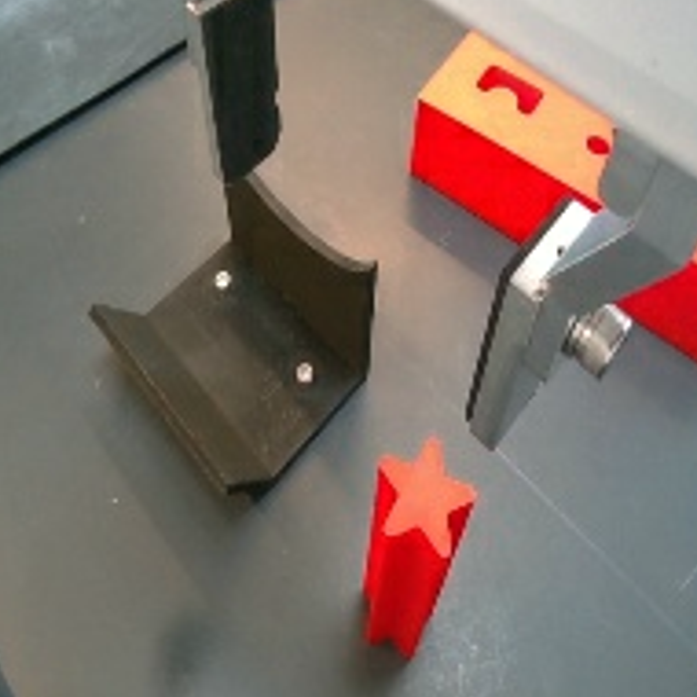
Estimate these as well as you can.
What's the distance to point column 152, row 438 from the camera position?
Roughly 12.6 inches.
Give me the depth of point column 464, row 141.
Roughly 15.2 inches.
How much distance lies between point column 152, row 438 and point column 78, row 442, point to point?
Roughly 1.6 inches.
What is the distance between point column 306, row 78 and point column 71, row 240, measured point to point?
Roughly 8.3 inches.
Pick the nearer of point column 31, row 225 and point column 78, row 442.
Point column 78, row 442.
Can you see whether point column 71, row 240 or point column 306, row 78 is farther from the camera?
Point column 306, row 78.
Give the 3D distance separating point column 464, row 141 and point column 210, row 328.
Roughly 7.5 inches.
